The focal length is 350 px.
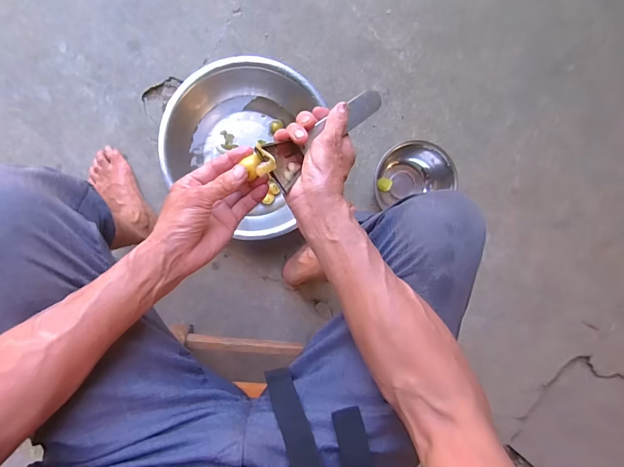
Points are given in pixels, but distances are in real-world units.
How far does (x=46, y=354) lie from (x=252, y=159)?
0.263 metres

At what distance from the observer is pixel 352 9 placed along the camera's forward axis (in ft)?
2.733

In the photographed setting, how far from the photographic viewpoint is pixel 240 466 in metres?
0.338

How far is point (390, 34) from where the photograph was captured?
0.849 meters

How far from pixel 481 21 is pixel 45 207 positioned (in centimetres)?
99.4

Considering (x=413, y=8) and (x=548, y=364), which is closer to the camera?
(x=413, y=8)

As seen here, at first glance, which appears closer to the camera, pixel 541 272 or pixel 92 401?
pixel 92 401

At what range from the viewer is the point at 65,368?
281 mm

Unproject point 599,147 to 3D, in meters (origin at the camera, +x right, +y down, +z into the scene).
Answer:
(0.715, -0.218, 0.970)

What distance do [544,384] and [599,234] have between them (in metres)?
0.417

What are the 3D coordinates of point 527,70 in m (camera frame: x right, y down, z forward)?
(0.524, -0.403, 0.930)

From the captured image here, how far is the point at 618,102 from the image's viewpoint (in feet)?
3.219

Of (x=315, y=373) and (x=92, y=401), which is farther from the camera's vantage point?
(x=315, y=373)

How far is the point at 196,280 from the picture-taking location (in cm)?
79.3

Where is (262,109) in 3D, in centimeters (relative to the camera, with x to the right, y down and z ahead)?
(-11.4, -28.0, 77.9)

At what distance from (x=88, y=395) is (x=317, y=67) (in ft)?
2.520

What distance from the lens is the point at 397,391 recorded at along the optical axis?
350mm

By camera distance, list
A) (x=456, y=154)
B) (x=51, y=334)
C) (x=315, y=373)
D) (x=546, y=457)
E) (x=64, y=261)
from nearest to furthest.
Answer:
(x=51, y=334)
(x=64, y=261)
(x=315, y=373)
(x=456, y=154)
(x=546, y=457)

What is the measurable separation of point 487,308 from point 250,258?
2.073ft

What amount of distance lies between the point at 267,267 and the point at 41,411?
0.563 m

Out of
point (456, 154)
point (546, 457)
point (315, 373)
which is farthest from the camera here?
point (546, 457)

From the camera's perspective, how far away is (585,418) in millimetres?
1034

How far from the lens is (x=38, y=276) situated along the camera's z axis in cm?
29.9
